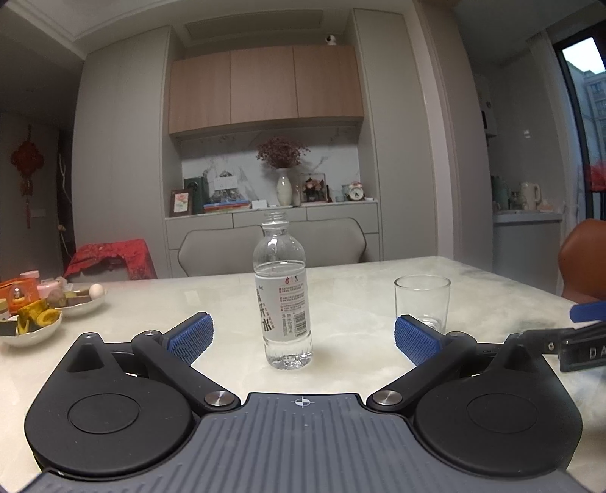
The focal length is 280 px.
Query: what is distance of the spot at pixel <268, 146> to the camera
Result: around 1.66 meters
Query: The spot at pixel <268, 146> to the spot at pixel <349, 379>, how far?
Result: around 1.60 meters
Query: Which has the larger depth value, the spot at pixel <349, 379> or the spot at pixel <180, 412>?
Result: the spot at pixel <349, 379>
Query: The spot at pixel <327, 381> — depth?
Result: around 0.29 meters
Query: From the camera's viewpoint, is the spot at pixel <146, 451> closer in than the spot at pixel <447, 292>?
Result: yes
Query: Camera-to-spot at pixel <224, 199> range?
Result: around 1.92 meters
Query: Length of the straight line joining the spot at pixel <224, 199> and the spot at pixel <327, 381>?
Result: around 1.80 meters
